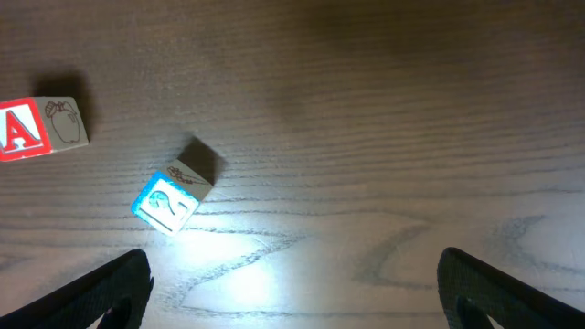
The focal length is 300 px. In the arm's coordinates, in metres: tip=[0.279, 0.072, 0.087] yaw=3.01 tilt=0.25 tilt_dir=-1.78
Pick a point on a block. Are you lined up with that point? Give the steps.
Block: at (41, 124)
Going straight down, the gripper lands at: (287, 189)
Error right in the picture ≈ -0.128 m
Error up in the picture ≈ 0.043 m
Picture right, in the arm's axes = (cos(yaw), sin(yaw)) = (cos(3.01), sin(3.01)) = (-0.991, 0.131)
Picture up, in the arm's axes = (-sin(yaw), cos(yaw)) = (-0.131, -0.991)
Move = error right · picture right + error up · picture up = -0.128 · (-0.991, 0.131) + 0.043 · (-0.131, -0.991) = (0.121, -0.059) m
New position = tip + move = (0.279, 0.072) + (0.121, -0.059) = (0.400, 0.013) m
Distance to move = √(0.121² + (-0.059)²) = 0.135 m
Lined up (within 0.02 m)? 0.135 ≥ 0.02, so no
